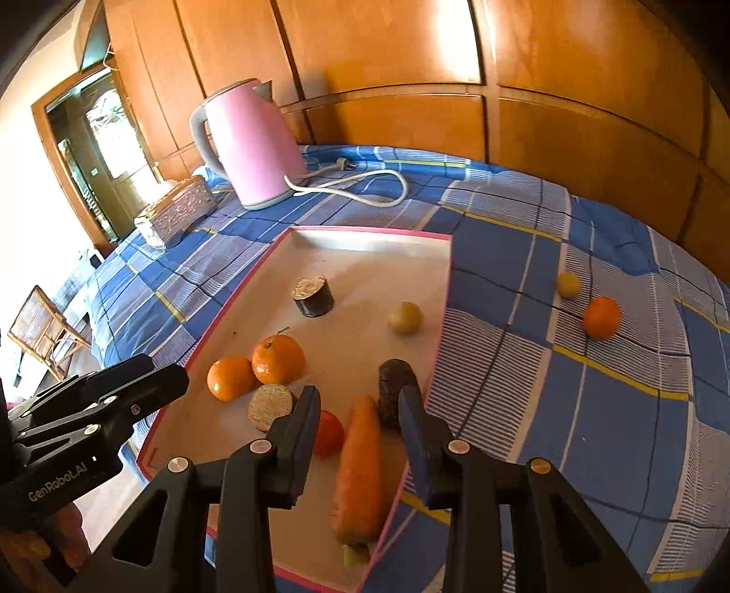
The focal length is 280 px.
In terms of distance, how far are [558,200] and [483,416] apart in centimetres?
31.5

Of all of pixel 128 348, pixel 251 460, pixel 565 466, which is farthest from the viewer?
pixel 128 348

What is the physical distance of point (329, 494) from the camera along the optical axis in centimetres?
15.1

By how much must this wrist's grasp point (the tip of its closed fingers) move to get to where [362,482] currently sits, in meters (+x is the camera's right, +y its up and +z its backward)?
(0.001, -0.051, -0.003)

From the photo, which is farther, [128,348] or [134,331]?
[134,331]

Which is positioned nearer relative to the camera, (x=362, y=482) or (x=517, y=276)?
(x=362, y=482)

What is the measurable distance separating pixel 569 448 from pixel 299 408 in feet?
0.589

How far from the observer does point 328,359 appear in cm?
22.0

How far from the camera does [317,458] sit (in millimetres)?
169

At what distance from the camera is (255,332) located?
9.95 inches

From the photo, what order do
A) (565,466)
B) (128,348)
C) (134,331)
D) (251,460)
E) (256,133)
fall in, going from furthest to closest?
1. (256,133)
2. (134,331)
3. (128,348)
4. (565,466)
5. (251,460)

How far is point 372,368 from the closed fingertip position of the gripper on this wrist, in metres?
0.080

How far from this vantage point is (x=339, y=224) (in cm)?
36.0

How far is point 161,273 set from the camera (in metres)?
0.408

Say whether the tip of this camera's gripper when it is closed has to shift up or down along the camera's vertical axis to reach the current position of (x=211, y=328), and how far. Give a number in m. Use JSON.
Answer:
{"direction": "up", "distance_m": 0.027}

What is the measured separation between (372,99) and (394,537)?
592mm

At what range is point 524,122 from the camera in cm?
29.5

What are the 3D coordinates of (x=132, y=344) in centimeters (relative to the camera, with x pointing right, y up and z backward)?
(-30.7, -3.5, -28.7)

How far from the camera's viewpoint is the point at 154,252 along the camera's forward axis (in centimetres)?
49.9

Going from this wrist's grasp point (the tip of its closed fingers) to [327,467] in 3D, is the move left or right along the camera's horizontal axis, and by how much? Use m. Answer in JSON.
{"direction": "left", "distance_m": 0.022}

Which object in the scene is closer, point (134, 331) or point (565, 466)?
point (565, 466)

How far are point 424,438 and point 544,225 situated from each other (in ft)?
1.074

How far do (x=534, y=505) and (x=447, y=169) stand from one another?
1.617ft

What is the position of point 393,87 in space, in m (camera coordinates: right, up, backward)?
(0.060, 0.399, -0.361)

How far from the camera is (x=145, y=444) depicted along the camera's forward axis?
0.156 meters

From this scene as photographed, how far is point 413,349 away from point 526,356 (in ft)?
0.307

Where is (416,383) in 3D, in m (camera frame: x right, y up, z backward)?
(0.033, -0.038, -0.158)
